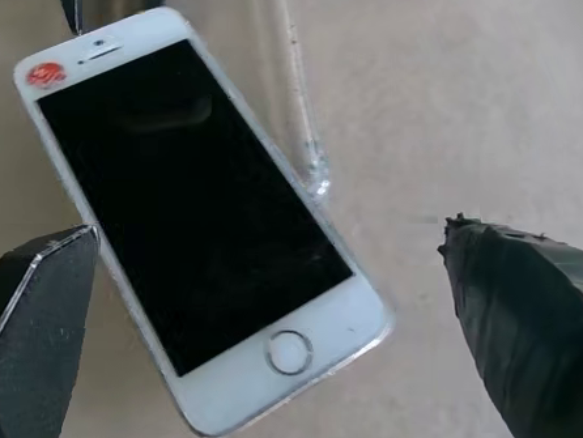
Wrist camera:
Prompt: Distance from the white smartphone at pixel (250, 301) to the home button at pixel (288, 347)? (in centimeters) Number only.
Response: 1.3

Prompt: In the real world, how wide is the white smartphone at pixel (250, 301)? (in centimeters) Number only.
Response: 5.3

